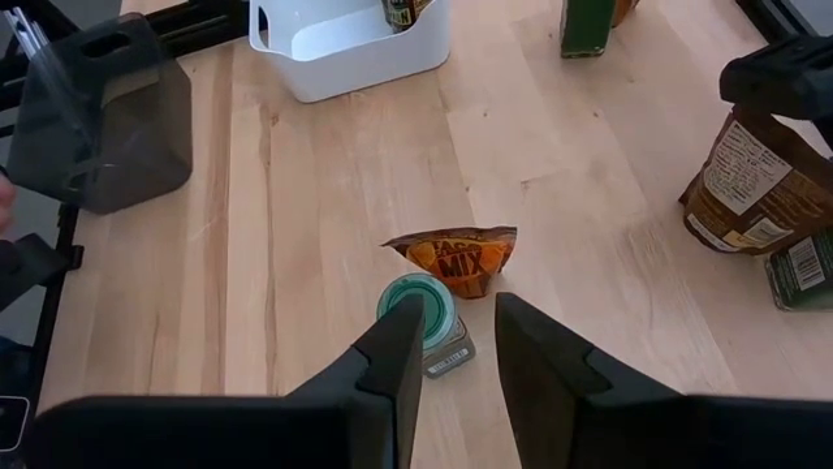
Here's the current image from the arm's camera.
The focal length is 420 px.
Gripper needs to go left or right to reach the packet at (x=464, y=254)?
I'd say right.

How far ahead of the fingertips is the packet at (x=464, y=254), measured along the gripper's pointing direction?
Approx. 173 millimeters.

